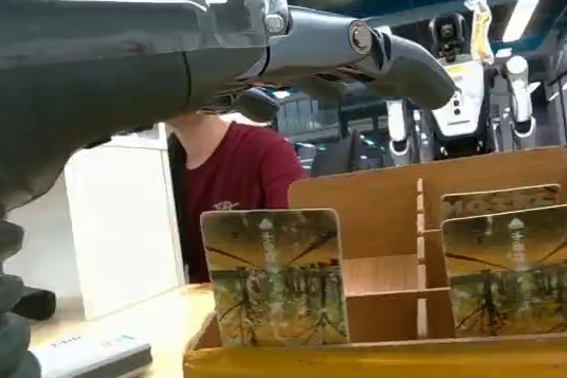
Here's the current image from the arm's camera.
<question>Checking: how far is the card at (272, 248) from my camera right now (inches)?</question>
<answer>6.5 in</answer>
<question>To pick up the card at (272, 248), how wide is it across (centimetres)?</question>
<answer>5.0 cm</answer>
